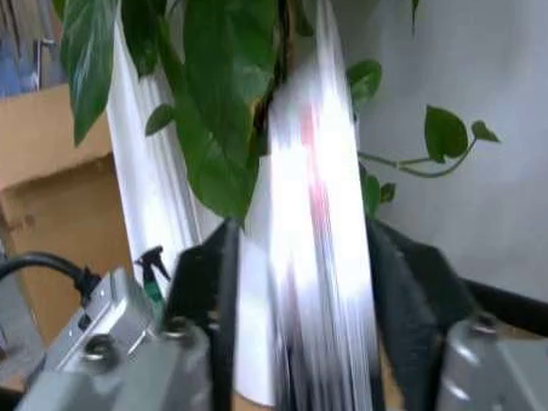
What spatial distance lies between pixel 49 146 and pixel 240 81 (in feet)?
2.48

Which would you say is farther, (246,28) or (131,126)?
(131,126)

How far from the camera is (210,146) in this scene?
63.2cm

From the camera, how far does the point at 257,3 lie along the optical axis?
1.736 feet

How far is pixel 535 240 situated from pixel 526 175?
110mm

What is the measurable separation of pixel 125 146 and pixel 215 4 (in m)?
0.60

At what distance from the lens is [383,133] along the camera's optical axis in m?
1.08

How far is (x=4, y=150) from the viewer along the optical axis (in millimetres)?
979

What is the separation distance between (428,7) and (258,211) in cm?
56.3

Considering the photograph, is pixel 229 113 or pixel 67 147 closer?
pixel 229 113

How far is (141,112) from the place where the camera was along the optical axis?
1.03 m

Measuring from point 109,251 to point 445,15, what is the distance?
1.03 m

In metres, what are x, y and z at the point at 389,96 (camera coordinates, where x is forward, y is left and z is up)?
(1.046, -0.300, 0.211)

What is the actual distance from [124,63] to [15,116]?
30.6 centimetres

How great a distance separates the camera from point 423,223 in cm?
105.2

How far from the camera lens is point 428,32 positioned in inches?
36.99

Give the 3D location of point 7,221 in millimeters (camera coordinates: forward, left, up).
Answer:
(1028, 719, -31)

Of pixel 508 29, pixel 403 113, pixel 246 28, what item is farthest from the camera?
pixel 403 113

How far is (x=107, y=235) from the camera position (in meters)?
1.19

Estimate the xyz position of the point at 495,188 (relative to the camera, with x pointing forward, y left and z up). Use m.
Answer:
(0.899, -0.497, 0.028)

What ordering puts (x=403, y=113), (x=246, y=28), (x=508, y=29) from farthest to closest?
1. (x=403, y=113)
2. (x=508, y=29)
3. (x=246, y=28)

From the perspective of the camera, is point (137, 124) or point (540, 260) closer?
point (540, 260)

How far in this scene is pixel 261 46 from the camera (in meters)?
0.52
